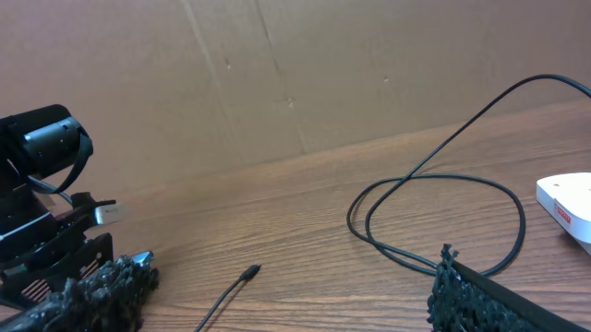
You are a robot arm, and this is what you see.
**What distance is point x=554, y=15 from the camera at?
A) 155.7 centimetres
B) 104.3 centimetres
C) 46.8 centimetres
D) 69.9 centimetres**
C)

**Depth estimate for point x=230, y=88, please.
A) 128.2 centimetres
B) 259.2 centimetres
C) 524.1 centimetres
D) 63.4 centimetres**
D)

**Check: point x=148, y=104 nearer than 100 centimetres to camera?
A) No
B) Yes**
B)

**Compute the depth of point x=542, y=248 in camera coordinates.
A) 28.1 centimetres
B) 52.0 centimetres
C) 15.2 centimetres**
A)

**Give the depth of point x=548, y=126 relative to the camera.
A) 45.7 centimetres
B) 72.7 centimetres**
A)

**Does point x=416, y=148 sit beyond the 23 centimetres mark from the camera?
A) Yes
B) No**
A)

